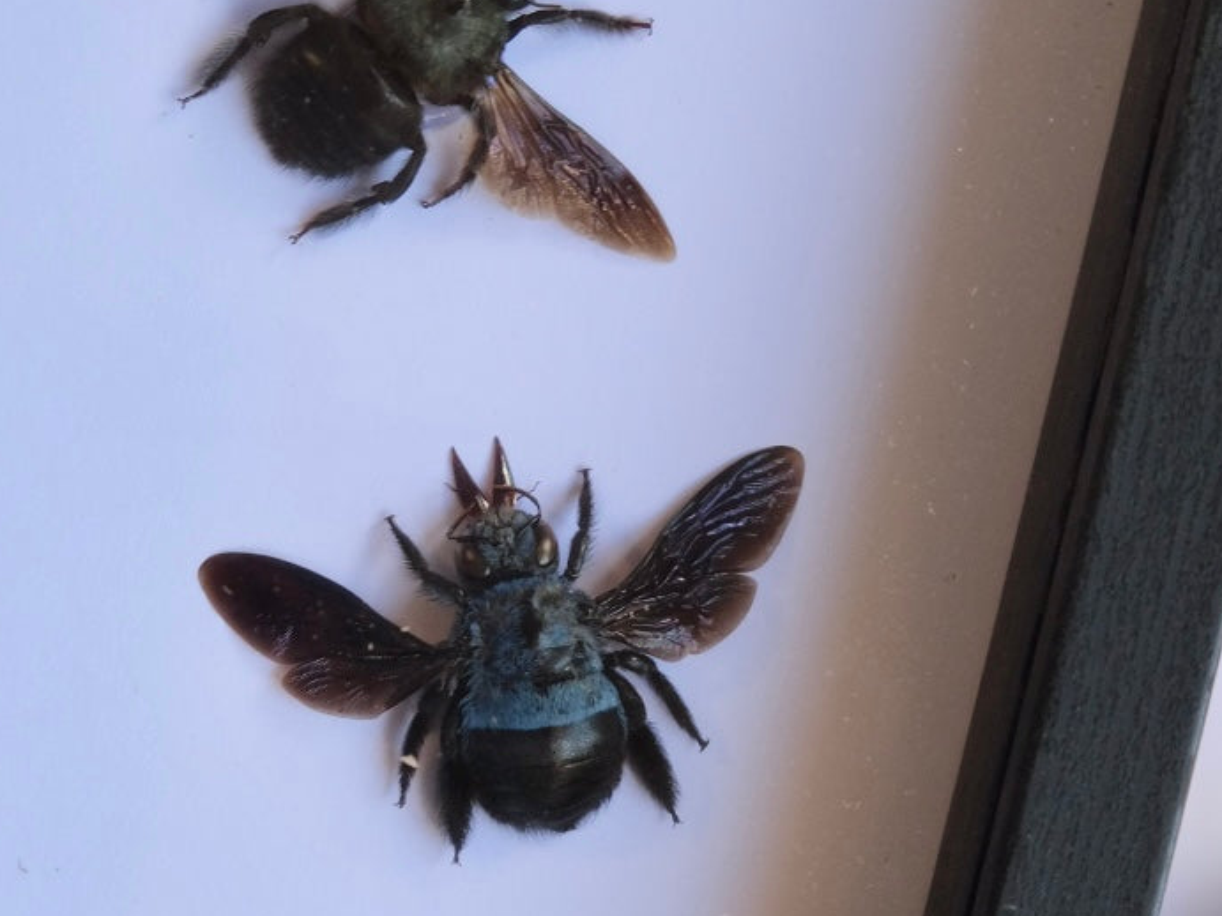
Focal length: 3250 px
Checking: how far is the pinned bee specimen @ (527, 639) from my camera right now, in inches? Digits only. 9.7
